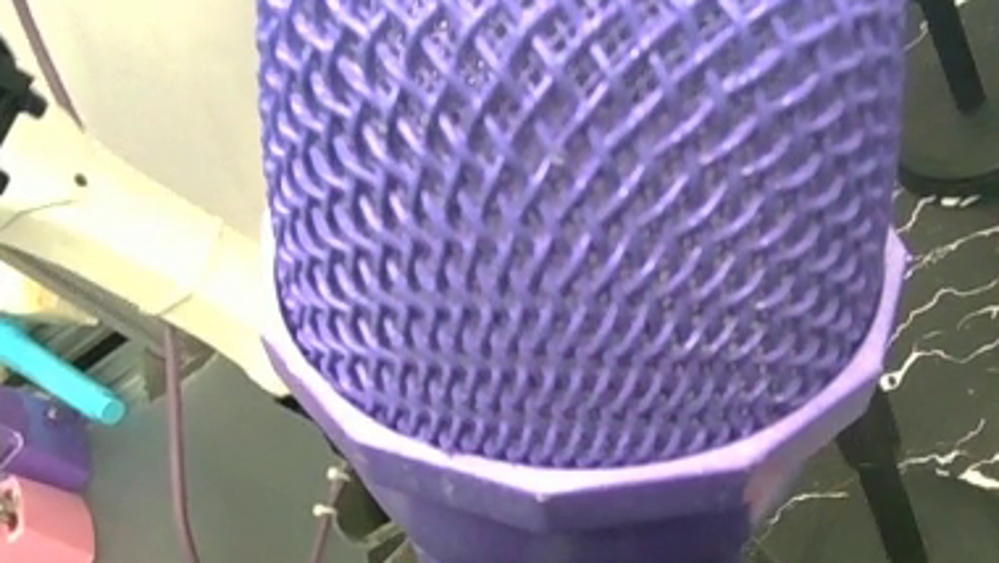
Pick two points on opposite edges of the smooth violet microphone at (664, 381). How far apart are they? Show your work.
Physical size ≈ 4.4 cm
Edges: (287, 381), (874, 381)
Size in the image = 874 - 287 = 587 px
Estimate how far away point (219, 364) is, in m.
0.92
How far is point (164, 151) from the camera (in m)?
0.83
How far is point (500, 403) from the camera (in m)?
0.07
